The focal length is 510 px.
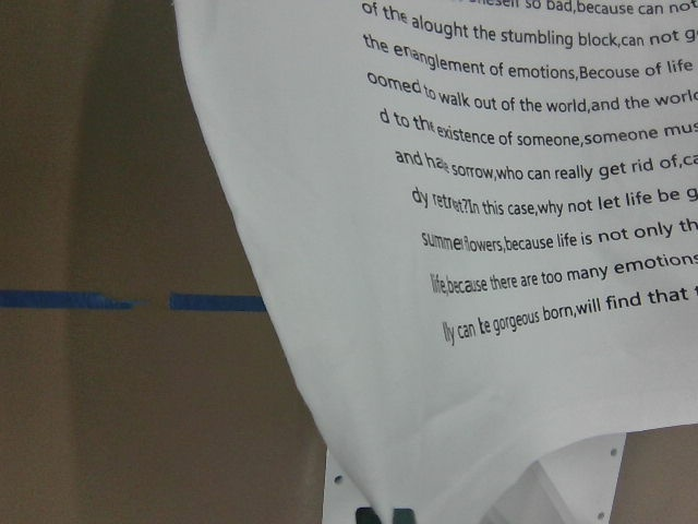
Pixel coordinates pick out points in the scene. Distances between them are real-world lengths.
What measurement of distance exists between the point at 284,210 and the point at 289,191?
0.037 feet

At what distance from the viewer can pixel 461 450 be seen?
0.974 ft

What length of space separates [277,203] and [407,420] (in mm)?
138

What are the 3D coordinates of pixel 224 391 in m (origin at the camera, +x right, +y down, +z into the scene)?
(-0.079, 0.079, 0.318)

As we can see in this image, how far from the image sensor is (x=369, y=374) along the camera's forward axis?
0.268 meters

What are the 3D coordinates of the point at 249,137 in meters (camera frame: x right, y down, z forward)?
(-0.056, -0.071, 0.281)

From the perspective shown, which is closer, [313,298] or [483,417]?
[313,298]

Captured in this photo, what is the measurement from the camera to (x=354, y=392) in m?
0.257

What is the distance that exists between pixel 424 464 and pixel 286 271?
0.420 feet

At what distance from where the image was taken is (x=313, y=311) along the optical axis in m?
0.270

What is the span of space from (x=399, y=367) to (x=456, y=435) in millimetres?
57

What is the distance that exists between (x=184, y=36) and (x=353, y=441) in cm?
23.2

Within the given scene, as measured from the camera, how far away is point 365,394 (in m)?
0.260

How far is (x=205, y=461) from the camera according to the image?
33.0 cm

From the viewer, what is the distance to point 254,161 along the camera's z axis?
0.924 feet

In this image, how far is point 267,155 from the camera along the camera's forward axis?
0.930 ft

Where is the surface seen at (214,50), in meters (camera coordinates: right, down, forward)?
(-0.074, -0.118, 0.279)

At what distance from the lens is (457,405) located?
11.96 inches

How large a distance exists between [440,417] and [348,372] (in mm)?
71
